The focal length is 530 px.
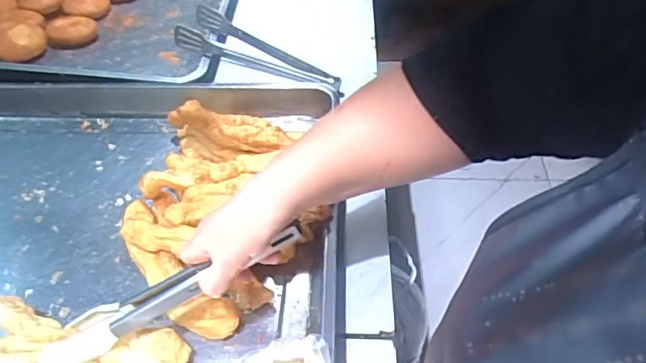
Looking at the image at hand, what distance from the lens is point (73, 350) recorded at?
526mm

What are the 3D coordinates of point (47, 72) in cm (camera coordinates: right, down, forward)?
(-43.7, -17.3, 82.0)

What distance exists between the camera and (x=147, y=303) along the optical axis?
51.9 centimetres

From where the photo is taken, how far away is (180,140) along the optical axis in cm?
77.9

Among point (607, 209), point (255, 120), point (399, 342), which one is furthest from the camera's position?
point (399, 342)

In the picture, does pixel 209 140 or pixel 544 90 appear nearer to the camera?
pixel 544 90

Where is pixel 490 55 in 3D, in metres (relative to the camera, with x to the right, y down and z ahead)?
(0.111, -0.084, 0.355)

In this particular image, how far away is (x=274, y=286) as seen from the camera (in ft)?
2.012

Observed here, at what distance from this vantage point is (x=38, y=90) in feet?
2.696

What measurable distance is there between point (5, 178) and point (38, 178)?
0.049m

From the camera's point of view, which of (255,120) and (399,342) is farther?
(399,342)

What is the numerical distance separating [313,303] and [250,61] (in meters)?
0.446

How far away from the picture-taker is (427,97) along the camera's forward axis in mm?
391

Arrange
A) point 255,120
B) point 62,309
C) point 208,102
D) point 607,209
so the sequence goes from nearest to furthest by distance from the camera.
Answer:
point 607,209 → point 62,309 → point 255,120 → point 208,102

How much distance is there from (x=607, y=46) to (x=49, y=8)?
104.4 cm

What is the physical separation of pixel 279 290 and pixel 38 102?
0.523 meters

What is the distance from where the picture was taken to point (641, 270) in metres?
0.167

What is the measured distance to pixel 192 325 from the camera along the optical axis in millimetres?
570

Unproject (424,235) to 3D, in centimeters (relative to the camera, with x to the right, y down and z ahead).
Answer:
(34.7, 18.7, 182.0)

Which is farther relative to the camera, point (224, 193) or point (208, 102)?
point (208, 102)

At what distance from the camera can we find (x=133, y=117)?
83.4cm

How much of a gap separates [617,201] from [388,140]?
230mm

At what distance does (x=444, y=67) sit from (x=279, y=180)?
161 mm
